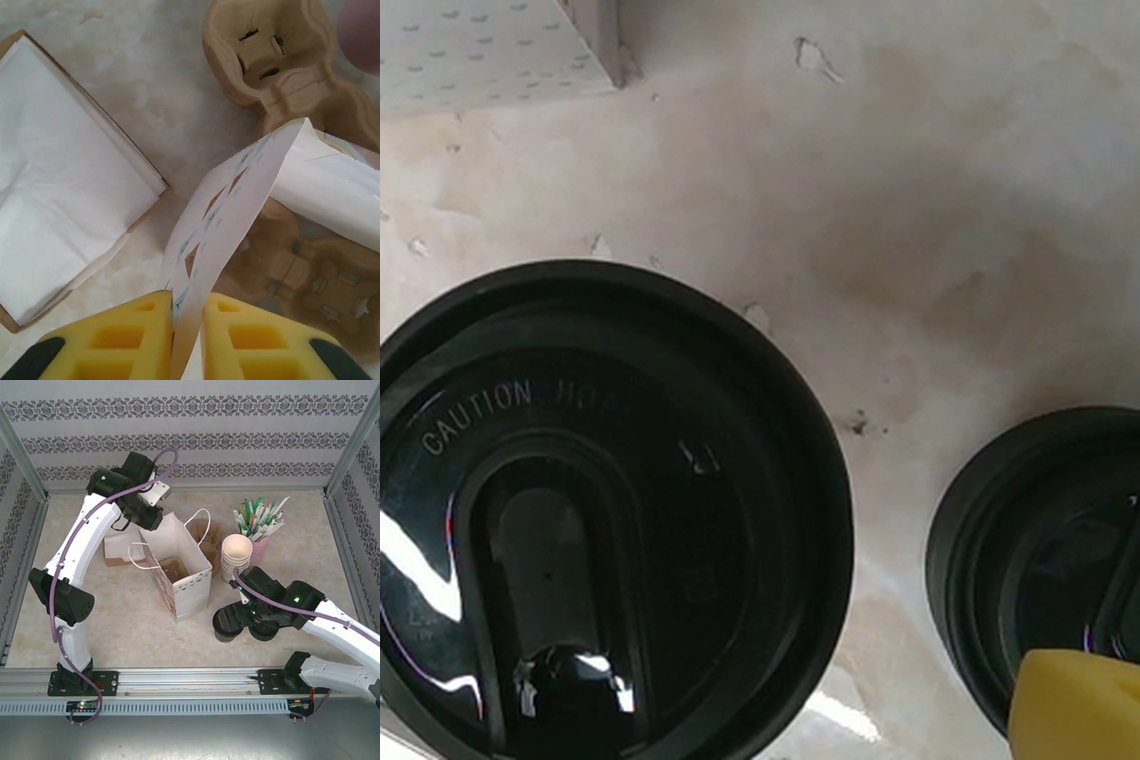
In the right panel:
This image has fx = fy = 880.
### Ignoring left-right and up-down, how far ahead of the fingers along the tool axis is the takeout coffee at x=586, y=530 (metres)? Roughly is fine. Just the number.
0.03

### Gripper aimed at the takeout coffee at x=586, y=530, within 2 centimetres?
Yes.

